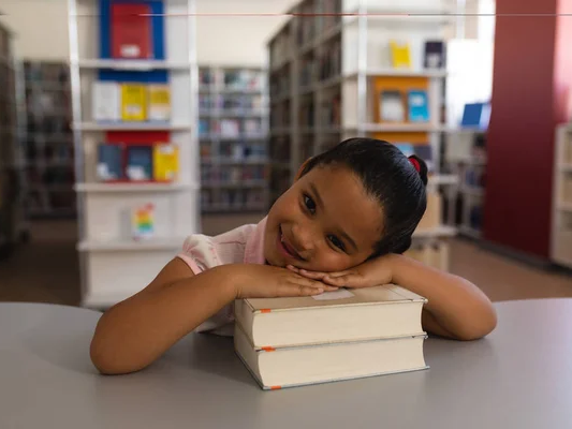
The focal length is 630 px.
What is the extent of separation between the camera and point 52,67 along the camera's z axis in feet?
26.4

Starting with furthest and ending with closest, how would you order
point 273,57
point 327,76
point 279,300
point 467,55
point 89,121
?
point 273,57
point 327,76
point 89,121
point 467,55
point 279,300

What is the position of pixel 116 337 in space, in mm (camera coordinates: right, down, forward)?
(-178, 129, 656)

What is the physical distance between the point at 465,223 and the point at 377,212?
230 inches

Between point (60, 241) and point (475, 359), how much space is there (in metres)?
5.75

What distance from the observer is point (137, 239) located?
3.37m

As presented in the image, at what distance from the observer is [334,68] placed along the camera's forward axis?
14.1ft

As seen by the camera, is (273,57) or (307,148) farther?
(273,57)

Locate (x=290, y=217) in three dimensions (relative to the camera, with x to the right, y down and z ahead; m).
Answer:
(0.00, 0.00, 0.70)

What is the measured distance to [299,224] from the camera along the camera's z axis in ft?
2.26

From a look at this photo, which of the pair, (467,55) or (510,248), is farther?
(510,248)

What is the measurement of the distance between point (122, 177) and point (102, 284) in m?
0.60

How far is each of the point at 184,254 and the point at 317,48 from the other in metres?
4.45

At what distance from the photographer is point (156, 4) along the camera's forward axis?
10.6 ft

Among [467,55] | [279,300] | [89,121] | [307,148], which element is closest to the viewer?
[279,300]

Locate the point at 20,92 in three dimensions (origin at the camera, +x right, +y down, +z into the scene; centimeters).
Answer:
(-333, -153, 788)

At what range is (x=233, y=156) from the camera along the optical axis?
8.87 m

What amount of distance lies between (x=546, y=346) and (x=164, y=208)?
2.87m

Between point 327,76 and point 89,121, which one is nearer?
point 89,121

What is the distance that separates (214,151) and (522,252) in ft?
16.3

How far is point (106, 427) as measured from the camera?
536 mm

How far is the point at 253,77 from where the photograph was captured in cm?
877

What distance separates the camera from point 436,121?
385 cm
